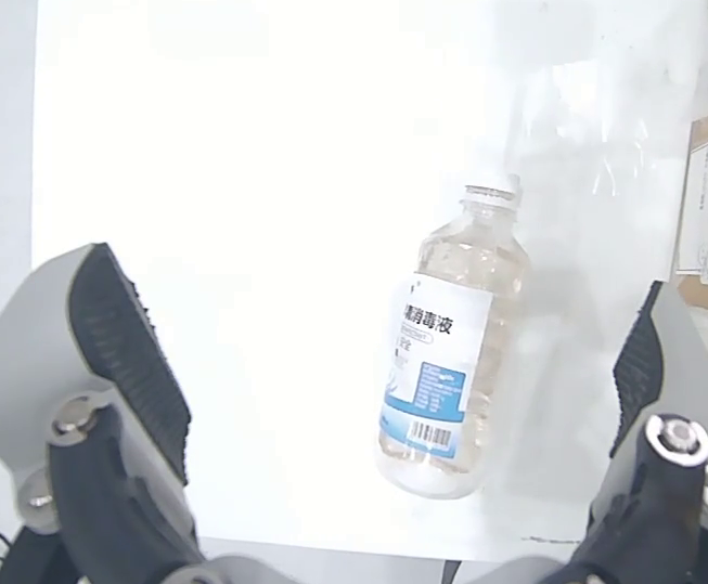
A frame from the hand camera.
How much is the distance from the point at <245, 578> to the point at <532, 537>, in centimetres? -> About 32.2 centimetres.
Ranking the point at <41, 423> and the point at <245, 578> by distance from the camera, which comes out farther? -> The point at <41, 423>.
Who is nearer to the camera, the point at <30, 502> or the point at <532, 537>? -> The point at <30, 502>.
